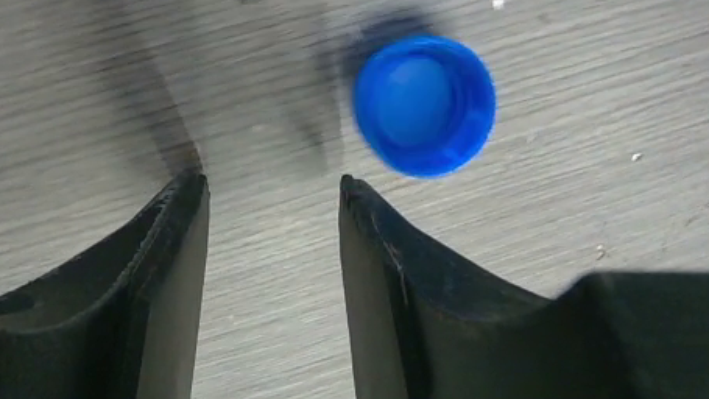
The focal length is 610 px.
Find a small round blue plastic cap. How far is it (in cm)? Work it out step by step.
Location: (424, 95)
Opposite edges: (354, 106), (494, 106)
Apparent span = 494 − 354 = 140 px
Physical span ≈ 3.2 cm
Distance = focal length × physical span ÷ apparent span = 610 × 3.2 ÷ 140 = 13.9 cm
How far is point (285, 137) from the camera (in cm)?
14.9
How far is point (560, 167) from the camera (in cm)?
18.3
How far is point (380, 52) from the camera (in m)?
0.137
